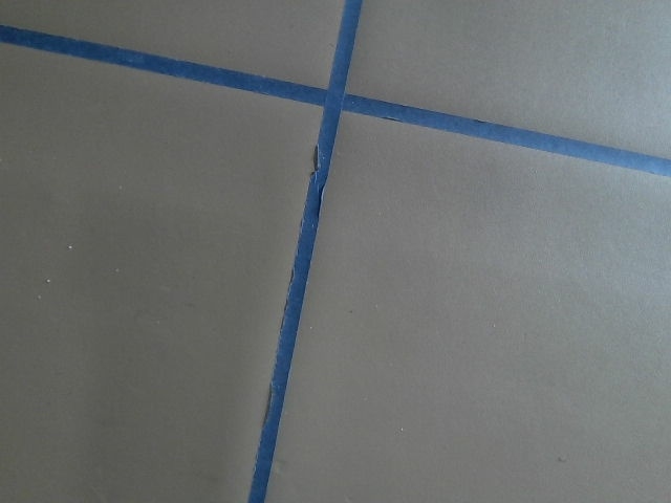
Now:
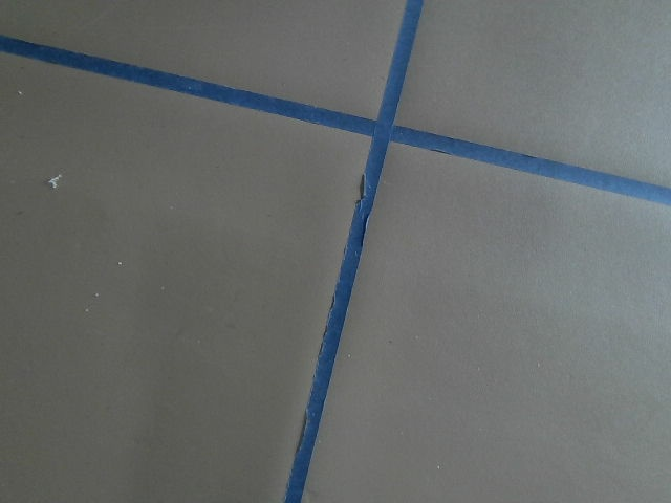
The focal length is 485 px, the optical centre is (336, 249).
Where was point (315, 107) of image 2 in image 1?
[263, 77]
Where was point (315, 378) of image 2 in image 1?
[278, 352]
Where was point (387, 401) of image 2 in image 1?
[350, 369]
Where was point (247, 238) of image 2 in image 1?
[202, 215]
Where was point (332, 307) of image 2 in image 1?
[292, 280]
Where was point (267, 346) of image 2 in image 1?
[229, 322]
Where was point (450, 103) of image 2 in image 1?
[400, 69]
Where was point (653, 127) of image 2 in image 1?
[600, 88]
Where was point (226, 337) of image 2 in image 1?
[187, 316]
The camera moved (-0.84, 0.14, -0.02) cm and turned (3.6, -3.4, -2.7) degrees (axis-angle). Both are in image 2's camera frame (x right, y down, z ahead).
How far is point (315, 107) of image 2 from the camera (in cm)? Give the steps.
Match in image 1: (263, 77)
Lens distortion: small
Corrected for the turn = (263, 77) rotated by (-3.6, 3.4, 2.7) degrees = (301, 109)
Shift in x = 301 − 315 = -14 px
Pixels from centre = 301 − 336 = -35 px
Depth = (focal length × move right − pixels from centre × move ahead) / shift = (485 × (-0.84) − (-35) × (-0.02)) / (-14) = (-407.4 − 0.7) / (-14) = -408.1 / (-14) = 29.2 cm
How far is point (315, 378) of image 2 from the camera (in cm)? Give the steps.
Match in image 1: (278, 352)
Lens distortion: small
Corrected for the turn = (278, 352) rotated by (-3.6, 3.4, 2.7) degrees = (301, 381)
Shift in x = 301 − 315 = -14 px
Pixels from centre = 301 − 336 = -35 px
Depth = (focal length × move right − pixels from centre × move ahead) / shift = (485 × (-0.84) − (-35) × (-0.02)) / (-14) = (-407.4 − 0.7) / (-14) = -408.1 / (-14) = 29.2 cm
